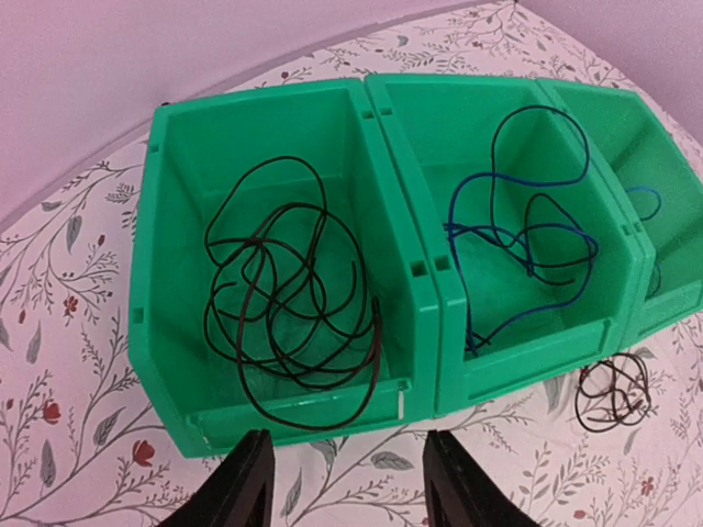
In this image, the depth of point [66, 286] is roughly twenty-one centimetres.
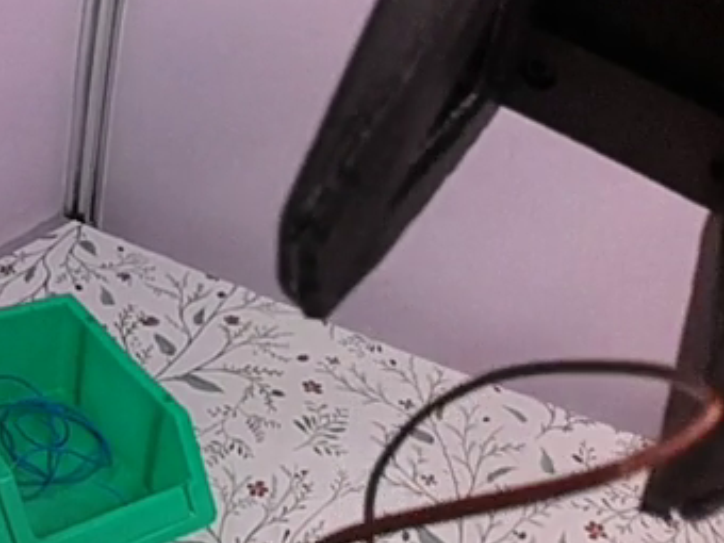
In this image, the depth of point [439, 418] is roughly fifty-eight centimetres.
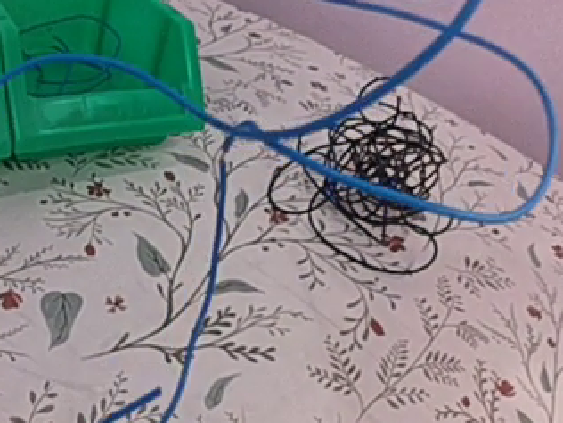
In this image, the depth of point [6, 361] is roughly twenty-three centimetres.
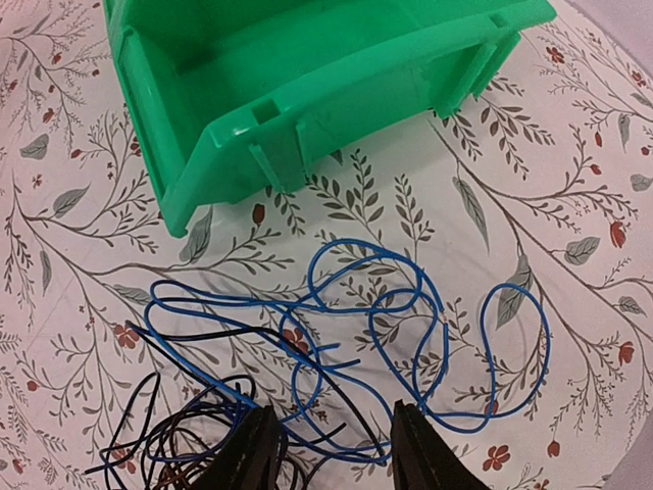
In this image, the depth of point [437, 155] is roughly seventeen centimetres.
